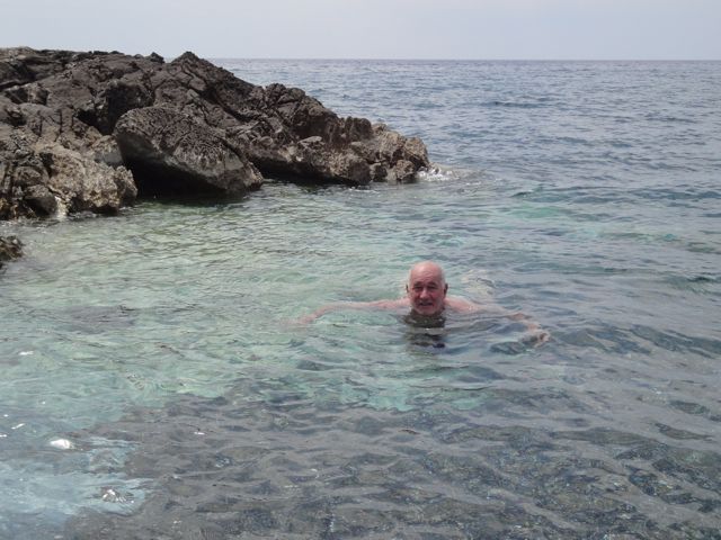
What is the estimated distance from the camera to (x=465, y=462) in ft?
16.0

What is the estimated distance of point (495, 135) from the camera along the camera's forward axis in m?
26.9

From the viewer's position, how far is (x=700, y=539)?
4082 millimetres

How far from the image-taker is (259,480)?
15.5 feet

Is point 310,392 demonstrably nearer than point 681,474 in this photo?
No

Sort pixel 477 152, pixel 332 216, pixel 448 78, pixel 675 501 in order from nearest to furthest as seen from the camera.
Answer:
pixel 675 501 → pixel 332 216 → pixel 477 152 → pixel 448 78

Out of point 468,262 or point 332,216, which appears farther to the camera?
point 332,216

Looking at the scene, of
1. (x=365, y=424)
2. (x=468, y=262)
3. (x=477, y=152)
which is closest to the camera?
(x=365, y=424)

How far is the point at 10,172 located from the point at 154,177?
3.02 m

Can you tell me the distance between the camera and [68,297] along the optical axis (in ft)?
27.9

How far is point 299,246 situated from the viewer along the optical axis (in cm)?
1113

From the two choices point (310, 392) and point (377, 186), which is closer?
point (310, 392)

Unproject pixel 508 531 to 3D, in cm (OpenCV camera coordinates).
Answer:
(81, 143, 417)

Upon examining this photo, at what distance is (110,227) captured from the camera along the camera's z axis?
40.0 ft

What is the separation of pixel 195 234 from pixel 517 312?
590cm

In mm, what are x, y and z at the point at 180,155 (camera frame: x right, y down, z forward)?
(-3389, -2157, 14414)

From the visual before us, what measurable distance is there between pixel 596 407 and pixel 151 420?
327 centimetres

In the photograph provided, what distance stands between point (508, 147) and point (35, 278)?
1729cm

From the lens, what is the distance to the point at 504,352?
6805 millimetres

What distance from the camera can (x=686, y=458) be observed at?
16.2ft

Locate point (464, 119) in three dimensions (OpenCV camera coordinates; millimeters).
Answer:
(4479, -6464, 32844)

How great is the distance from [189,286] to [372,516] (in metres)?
5.32

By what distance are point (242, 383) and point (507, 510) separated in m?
2.61
